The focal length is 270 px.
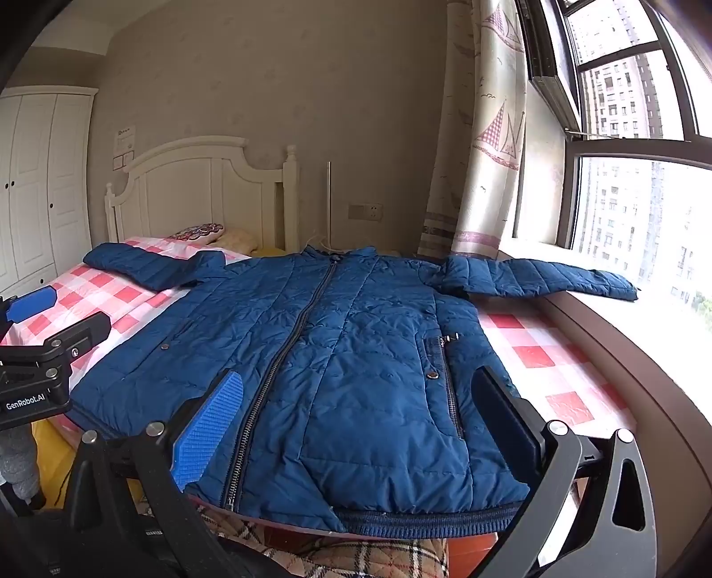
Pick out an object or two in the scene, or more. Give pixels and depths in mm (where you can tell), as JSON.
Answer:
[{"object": "window sill", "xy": [658, 329]}, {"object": "dark metal zipper", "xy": [281, 355], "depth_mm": 291}, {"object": "white wardrobe", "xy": [40, 186]}, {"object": "sailboat-print curtain", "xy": [489, 133], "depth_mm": 542}, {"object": "white carved headboard", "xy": [200, 191], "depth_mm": 1309}, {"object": "bright window", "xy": [632, 178]}]

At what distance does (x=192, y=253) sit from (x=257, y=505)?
758 millimetres

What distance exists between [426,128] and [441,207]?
20.22 inches

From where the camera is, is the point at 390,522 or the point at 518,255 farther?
the point at 518,255

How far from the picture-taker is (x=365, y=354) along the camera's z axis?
30.2cm

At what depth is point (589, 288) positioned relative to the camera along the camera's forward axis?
370 mm

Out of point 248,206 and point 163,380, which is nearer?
point 163,380

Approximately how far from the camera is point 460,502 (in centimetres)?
14.6

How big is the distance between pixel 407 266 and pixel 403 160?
899 millimetres

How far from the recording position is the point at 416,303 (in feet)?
1.43

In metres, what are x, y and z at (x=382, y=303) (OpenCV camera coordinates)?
(0.039, 0.015, 0.433)

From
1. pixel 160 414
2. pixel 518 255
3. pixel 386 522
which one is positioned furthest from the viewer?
pixel 518 255

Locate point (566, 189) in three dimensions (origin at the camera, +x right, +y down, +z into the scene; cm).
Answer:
(81.1, -40.6, 77.9)

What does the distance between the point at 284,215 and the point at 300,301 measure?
1043mm

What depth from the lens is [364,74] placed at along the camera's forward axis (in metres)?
1.09

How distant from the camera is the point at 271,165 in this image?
129.2cm

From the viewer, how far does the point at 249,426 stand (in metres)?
0.20

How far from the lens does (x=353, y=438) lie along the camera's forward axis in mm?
189
